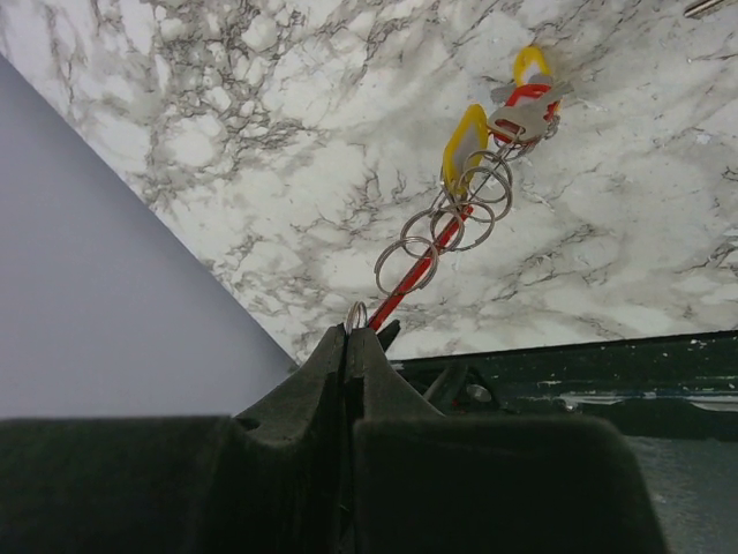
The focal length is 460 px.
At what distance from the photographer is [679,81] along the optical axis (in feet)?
0.792

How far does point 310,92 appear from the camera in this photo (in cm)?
36.9

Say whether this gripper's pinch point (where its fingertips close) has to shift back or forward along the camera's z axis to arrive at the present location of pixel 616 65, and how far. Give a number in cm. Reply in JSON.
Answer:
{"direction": "forward", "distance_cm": 10.2}

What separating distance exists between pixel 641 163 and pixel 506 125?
0.341 feet

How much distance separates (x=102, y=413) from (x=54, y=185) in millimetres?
317

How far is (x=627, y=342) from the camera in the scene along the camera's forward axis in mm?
379

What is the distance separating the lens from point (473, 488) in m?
0.031

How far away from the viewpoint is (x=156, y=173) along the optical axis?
1.876 feet

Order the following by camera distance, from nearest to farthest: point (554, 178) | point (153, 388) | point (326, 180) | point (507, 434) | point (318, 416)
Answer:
point (507, 434) < point (318, 416) < point (554, 178) < point (326, 180) < point (153, 388)

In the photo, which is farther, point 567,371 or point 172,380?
point 172,380

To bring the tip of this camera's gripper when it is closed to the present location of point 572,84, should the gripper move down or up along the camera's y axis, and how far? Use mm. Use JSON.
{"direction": "up", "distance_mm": 134}

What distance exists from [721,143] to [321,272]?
39.0 centimetres

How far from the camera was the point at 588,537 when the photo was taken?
0.029 metres

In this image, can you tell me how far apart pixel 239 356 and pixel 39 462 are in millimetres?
737

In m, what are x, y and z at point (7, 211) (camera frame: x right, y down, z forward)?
(-0.467, -0.086, 0.576)

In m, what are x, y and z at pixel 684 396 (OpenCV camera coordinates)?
(0.269, 0.101, 0.385)

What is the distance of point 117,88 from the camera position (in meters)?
0.494

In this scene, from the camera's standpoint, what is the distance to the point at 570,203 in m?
0.321

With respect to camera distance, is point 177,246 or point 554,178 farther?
point 177,246

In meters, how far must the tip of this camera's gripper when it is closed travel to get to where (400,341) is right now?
0.409

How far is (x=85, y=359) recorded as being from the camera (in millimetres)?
601

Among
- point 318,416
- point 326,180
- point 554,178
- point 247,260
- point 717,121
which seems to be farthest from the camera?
point 247,260

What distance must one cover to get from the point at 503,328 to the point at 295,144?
264mm

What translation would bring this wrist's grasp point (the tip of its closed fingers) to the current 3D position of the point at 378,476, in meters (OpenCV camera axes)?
(0.007, -0.004, -0.117)

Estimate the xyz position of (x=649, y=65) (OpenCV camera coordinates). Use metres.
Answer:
(0.151, -0.116, 0.243)

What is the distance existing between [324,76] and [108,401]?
52.0 cm
